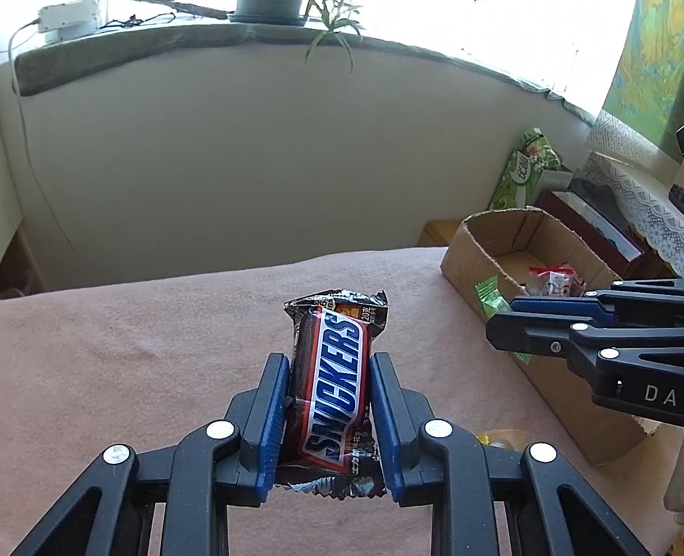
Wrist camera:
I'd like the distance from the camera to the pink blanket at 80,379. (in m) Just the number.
0.191
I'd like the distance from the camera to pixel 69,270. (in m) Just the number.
0.597
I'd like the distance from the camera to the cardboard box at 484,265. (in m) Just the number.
0.281
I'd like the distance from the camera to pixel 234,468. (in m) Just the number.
0.069
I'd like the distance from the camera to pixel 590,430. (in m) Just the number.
0.202
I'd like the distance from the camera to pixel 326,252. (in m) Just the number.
0.857
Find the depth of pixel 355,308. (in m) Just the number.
0.134
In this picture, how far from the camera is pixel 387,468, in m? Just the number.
0.077
